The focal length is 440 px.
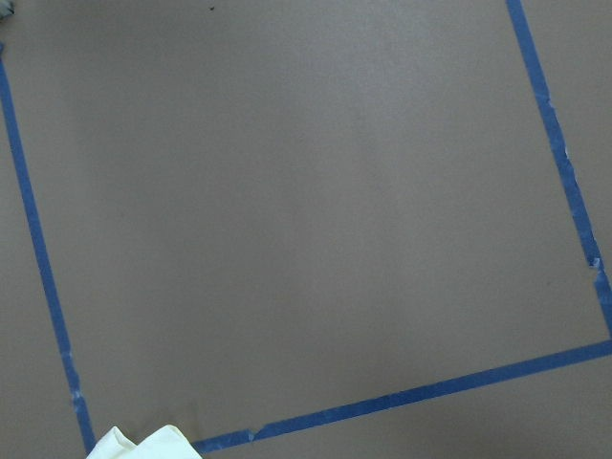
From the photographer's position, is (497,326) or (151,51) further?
(151,51)

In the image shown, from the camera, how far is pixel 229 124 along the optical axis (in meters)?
0.342

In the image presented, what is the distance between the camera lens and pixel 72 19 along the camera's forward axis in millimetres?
360

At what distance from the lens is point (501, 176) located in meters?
0.317

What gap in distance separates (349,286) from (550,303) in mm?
140

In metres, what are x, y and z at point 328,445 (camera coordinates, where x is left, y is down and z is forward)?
(-0.015, 0.158, 0.322)

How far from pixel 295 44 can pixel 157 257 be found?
7.71 inches

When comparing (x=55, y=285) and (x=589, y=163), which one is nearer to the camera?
(x=589, y=163)

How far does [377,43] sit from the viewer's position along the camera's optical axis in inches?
13.02

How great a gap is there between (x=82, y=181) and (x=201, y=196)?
0.325ft

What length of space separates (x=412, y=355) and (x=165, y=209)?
0.215m

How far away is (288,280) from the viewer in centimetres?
33.1

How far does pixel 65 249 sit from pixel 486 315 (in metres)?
0.325

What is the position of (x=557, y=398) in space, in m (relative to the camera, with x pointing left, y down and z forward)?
(-0.174, 0.118, 0.306)

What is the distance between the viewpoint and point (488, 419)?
0.310 m

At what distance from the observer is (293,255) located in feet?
1.087

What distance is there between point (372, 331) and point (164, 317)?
0.519ft

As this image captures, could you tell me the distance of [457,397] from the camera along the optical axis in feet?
1.028

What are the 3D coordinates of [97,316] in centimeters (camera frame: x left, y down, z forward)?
(16.5, 6.9, 34.7)

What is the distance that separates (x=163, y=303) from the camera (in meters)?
0.341

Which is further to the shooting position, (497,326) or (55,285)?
(55,285)
